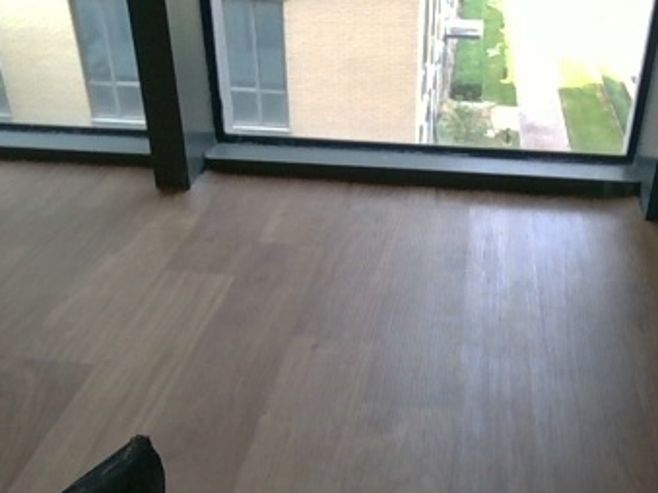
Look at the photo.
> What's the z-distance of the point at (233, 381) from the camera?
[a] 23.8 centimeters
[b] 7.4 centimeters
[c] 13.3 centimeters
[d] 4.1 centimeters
b
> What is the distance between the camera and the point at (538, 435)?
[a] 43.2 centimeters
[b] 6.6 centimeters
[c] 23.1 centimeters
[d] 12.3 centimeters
b
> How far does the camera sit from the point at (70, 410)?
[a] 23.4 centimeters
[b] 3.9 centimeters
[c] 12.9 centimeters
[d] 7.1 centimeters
d
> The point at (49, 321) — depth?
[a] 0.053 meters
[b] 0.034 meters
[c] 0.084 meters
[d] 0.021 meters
c
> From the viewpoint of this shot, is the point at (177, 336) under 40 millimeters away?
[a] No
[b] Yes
a
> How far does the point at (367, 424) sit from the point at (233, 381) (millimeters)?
14 millimeters
